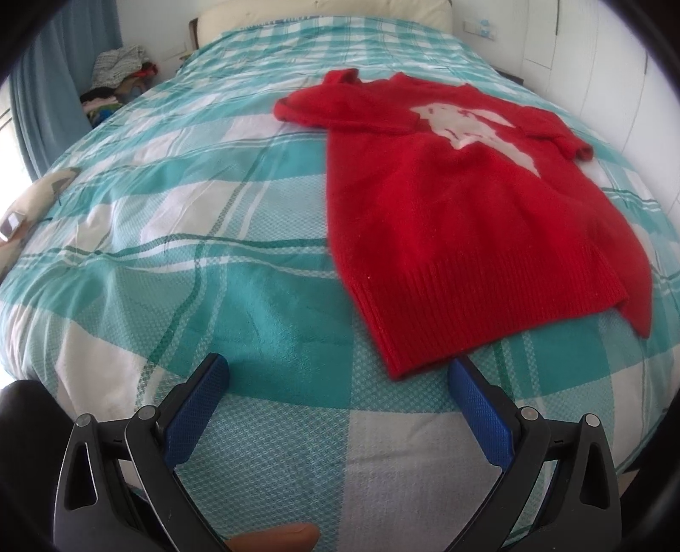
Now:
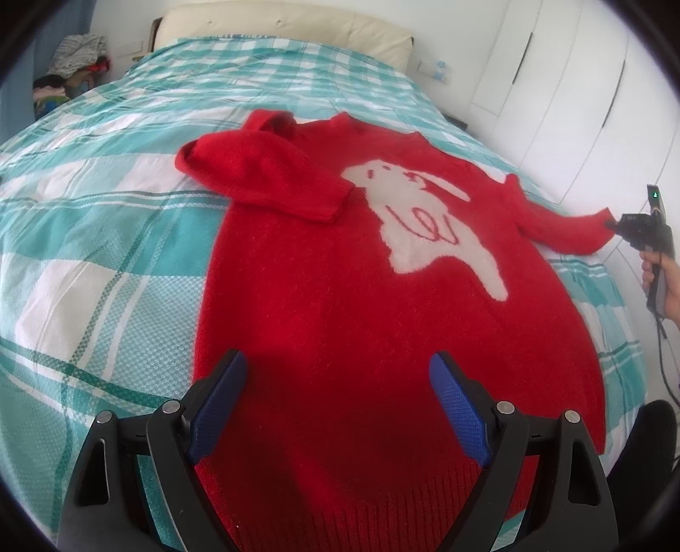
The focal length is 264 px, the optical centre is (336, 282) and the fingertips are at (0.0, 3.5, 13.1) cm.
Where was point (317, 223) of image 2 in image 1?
[400, 135]
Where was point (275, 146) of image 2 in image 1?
[355, 92]
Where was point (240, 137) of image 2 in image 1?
[325, 88]
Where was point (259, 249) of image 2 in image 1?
[360, 153]
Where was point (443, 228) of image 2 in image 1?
[494, 144]
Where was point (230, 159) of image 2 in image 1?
[323, 103]
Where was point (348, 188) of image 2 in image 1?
[416, 117]
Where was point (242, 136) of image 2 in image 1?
[327, 87]
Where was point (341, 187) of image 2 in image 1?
[410, 116]
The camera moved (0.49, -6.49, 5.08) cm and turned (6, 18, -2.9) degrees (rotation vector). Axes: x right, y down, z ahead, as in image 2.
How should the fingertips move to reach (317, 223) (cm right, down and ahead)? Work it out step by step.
Same point in image 1: (400, 135)
Lens distortion: too large to triangulate
Depth by eye: about 18.3 cm
Right of the camera = (x - centre x) * depth / focal length = (317 - 336) * 18.3 / 264 = -1.3 cm
Down from the camera = (y - centre y) * depth / focal length = (223 - 282) * 18.3 / 264 = -4.1 cm
Offset = (right, down, depth) - fingertips = (-1.3, -4.1, 18.3) - (0.0, 3.5, 13.1) = (-1.3, -7.6, 5.2) cm
Between the fingers? no
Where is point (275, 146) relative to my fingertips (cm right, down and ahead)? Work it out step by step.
Same point in image 1: (355, 92)
Lens distortion: too large to triangulate
Depth by eye: about 19.9 cm
Right of the camera: about -5.2 cm
Down from the camera: about -11.6 cm
Offset = (right, down, depth) - fingertips = (-5.2, -11.6, 19.9) - (0.0, 3.5, 13.1) = (-5.2, -15.1, 6.8) cm
Between the fingers? no
